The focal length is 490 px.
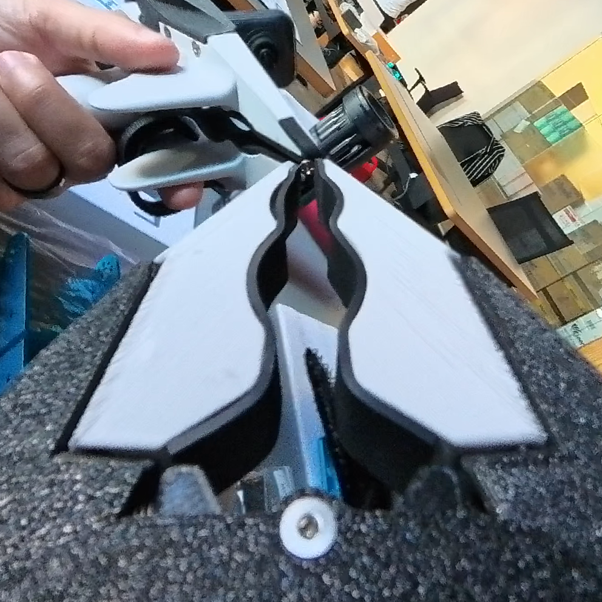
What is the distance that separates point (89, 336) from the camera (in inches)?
3.22

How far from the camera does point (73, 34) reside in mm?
182

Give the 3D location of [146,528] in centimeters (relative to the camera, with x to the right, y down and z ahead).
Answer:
(-1.6, 2.3, 5.7)

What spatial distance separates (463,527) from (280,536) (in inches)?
0.76

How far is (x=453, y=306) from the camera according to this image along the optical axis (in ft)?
0.279

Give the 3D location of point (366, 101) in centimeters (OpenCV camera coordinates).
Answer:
(5.3, -16.3, 37.0)

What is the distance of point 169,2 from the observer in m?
0.183

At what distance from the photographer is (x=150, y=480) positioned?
2.60 inches

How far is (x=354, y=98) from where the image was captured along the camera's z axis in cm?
37.4

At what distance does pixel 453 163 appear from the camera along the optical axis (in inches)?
90.45

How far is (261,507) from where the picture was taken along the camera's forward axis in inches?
13.42

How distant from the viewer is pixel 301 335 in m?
0.475

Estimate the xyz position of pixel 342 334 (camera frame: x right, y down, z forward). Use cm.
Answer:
(0.7, 0.4, 8.2)
